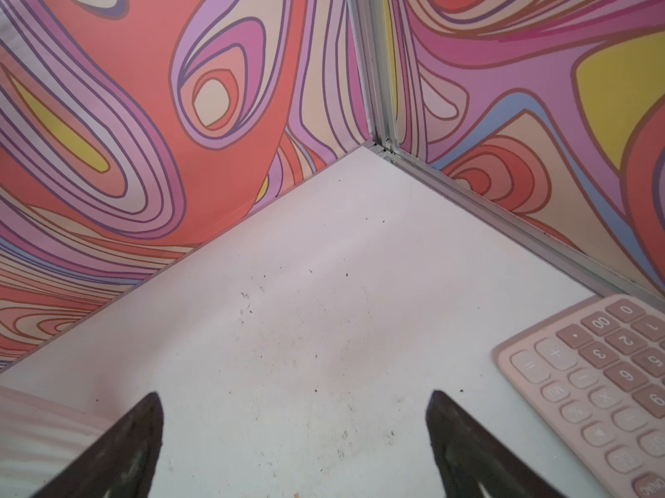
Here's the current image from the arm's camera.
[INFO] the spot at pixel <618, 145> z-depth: 27.2 cm
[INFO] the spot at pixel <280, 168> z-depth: 51.4 cm
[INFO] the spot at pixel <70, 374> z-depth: 37.7 cm
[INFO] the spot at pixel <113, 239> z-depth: 43.5 cm
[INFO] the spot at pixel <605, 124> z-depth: 27.1 cm
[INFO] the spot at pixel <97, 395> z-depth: 34.2 cm
